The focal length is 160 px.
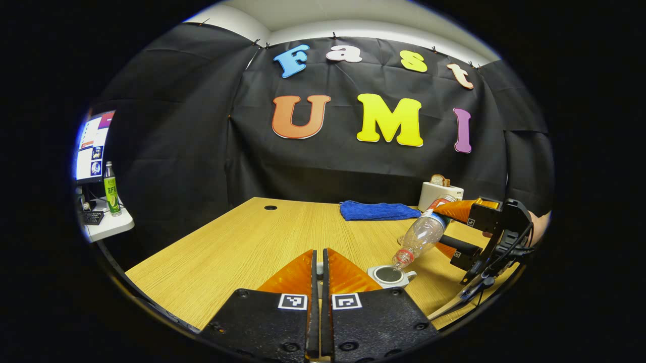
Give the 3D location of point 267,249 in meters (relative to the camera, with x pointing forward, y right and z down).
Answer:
(0.319, -0.121, 0.160)

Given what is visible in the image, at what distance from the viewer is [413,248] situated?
18.2 cm

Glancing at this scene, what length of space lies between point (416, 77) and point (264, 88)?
903 mm

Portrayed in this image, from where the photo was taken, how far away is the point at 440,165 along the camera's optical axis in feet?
2.13

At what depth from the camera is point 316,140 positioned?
0.73 meters

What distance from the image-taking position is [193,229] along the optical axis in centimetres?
58.7

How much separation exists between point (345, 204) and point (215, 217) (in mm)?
680

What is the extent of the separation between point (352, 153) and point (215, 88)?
84.4 centimetres

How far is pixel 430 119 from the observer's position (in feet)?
2.05

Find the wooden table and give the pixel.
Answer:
[242, 247]

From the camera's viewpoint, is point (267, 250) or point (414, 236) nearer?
point (414, 236)

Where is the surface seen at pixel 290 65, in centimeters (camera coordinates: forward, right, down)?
(72.8, -19.5, -86.1)

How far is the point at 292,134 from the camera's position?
74.2 cm

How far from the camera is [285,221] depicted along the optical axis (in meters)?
0.50

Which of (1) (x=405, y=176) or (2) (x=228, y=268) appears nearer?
(2) (x=228, y=268)

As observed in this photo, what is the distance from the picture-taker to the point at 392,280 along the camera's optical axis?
16.4 centimetres

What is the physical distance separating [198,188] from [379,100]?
1.02 metres

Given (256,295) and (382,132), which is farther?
(382,132)
